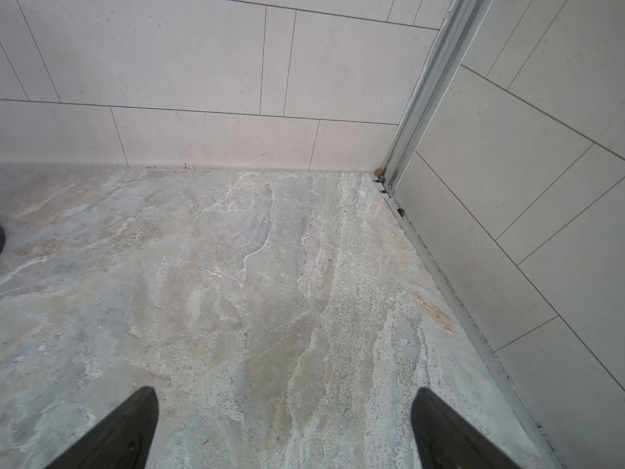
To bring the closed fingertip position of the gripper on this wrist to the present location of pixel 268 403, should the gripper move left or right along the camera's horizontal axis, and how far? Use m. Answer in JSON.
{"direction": "left", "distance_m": 0.026}

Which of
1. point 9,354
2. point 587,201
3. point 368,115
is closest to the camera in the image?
point 9,354

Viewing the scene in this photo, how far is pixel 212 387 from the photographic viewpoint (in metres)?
0.214

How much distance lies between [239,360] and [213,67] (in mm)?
350

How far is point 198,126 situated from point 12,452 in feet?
1.284

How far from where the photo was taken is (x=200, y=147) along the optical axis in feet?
1.383

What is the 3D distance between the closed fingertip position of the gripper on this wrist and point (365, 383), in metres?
0.188

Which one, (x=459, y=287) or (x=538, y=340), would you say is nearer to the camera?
(x=538, y=340)

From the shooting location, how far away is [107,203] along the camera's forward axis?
0.323m

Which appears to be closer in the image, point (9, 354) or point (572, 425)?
point (9, 354)

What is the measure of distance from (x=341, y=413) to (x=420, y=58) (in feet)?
1.475

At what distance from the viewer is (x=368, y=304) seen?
12.28 inches

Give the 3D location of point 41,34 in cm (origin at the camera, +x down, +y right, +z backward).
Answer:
(-22.1, -31.9, -28.7)

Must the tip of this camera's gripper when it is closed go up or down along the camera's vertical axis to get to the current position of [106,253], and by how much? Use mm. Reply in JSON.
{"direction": "up", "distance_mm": 36}

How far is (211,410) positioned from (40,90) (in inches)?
17.00

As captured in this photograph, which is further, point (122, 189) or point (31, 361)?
point (122, 189)

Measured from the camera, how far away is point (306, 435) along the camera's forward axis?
20.9 cm

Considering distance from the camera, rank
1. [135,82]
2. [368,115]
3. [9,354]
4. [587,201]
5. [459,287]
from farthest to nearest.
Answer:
1. [368,115]
2. [459,287]
3. [135,82]
4. [587,201]
5. [9,354]

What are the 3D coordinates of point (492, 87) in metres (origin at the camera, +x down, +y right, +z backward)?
(-0.166, 0.215, -0.367)

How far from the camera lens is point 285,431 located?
0.679 feet

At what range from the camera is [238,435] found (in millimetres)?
196

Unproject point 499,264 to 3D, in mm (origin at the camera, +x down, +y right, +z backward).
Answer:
(37, 229, -358)

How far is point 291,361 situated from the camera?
0.246 metres

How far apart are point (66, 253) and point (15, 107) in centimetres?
22.1

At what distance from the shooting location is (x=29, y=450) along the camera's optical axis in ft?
0.507

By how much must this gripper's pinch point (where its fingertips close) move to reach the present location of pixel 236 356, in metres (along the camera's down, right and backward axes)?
(0.052, -0.060, -0.146)

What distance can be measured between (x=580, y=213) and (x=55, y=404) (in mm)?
488
